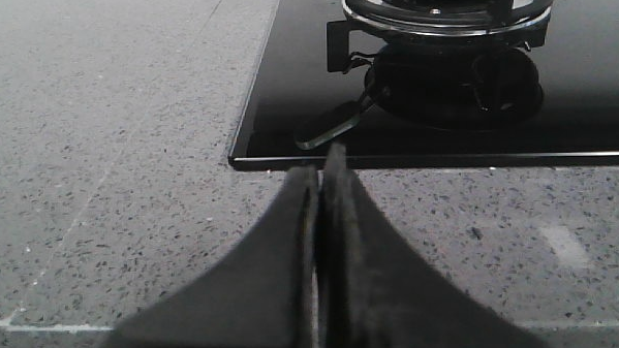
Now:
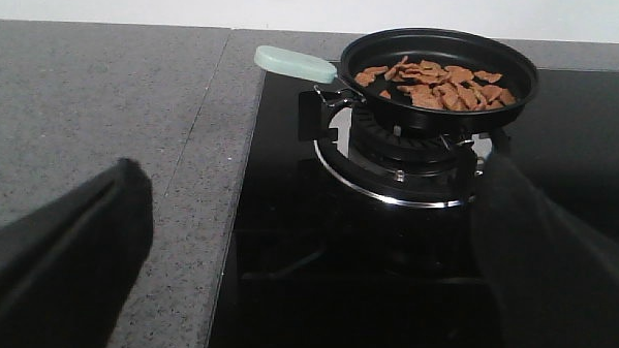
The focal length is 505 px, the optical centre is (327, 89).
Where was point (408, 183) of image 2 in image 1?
[445, 14]
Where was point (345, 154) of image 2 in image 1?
[376, 2]
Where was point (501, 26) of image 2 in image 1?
out of view
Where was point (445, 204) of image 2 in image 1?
[487, 32]
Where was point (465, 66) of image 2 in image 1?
out of view
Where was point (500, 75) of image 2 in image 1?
out of view
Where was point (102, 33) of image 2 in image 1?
out of view
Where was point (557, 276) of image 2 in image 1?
on the gripper
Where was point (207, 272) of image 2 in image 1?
[237, 87]
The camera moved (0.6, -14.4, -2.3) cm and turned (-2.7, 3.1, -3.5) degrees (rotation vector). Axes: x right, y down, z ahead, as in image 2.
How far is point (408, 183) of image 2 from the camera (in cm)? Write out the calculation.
Same point in image 1: (445, 14)
Lens distortion: small
With the camera's turn undone = (445, 14) rotated by (2.7, -3.1, 3.5) degrees = (422, -3)
Disparity in y = -3 − 183 = -186 px
Pixels from centre = -3 − 89 = -92 px
Depth = (focal length × move down − pixels from centre × move ahead) / disparity = (505 × (-14.4) − (-92) × (-2.3)) / (-186) = (-7272 − 211.6) / (-186) = -7483.6 / (-186) = 40.2 cm
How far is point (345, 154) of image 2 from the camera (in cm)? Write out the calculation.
Same point in image 1: (376, 2)
Lens distortion: small
With the camera's turn undone = (376, 2) rotated by (2.7, -3.1, 3.5) degrees = (355, -20)
Disparity in y = -20 − 154 = -174 px
Pixels from centre = -20 − 89 = -109 px
Depth = (focal length × move down − pixels from centre × move ahead) / disparity = (505 × (-14.4) − (-109) × (-2.3)) / (-174) = (-7272 − 250.7) / (-174) = -7522.7 / (-174) = 43.2 cm
